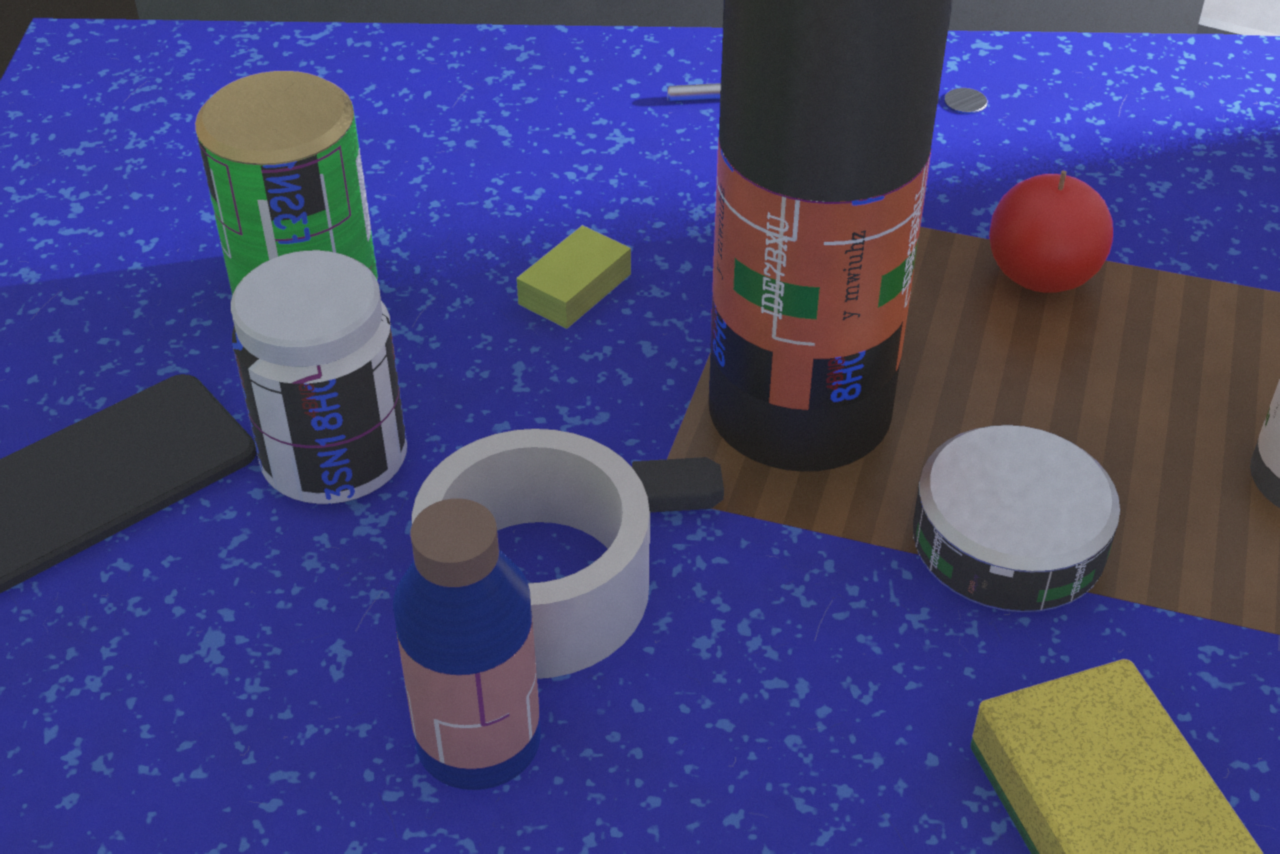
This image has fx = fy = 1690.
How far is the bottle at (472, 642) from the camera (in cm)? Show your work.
Physical size: about 4.8 cm
Endpoints: (400, 653), (533, 634)
Size in pixels = sqrt((533 - 400)^2 + (653 - 634)^2) = 134 px
Distance from the camera = focal length * physical size / size in pixels = 1690 * 4.8 / 134 = 60.5 cm
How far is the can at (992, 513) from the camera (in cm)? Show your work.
Physical size: about 8.3 cm
Endpoints: (917, 496), (1112, 541)
Size in pixels = sqrt((1112 - 917)^2 + (541 - 496)^2) = 200 px
Distance from the camera = focal length * physical size / size in pixels = 1690 * 8.3 / 200 = 70.1 cm
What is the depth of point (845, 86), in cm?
63.4
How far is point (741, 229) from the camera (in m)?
0.702
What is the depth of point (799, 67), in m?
0.632
